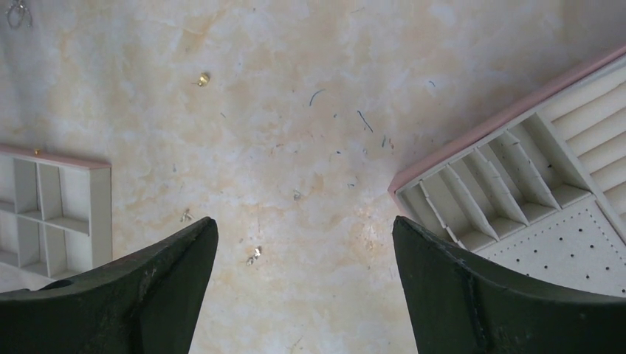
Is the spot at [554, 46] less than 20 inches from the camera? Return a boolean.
True
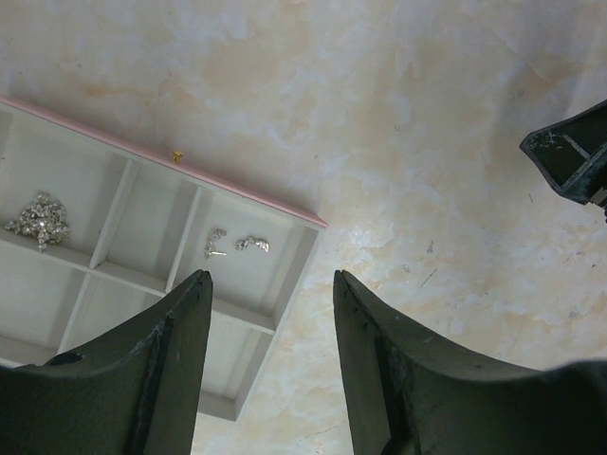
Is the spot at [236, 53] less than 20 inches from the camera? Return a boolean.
True
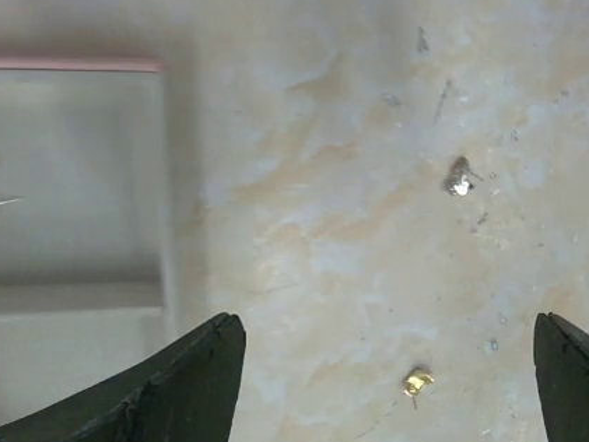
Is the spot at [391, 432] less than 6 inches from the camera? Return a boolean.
False
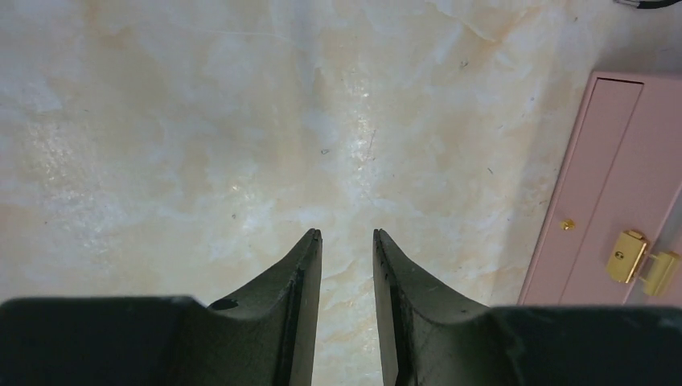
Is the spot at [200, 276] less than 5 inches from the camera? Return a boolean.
False
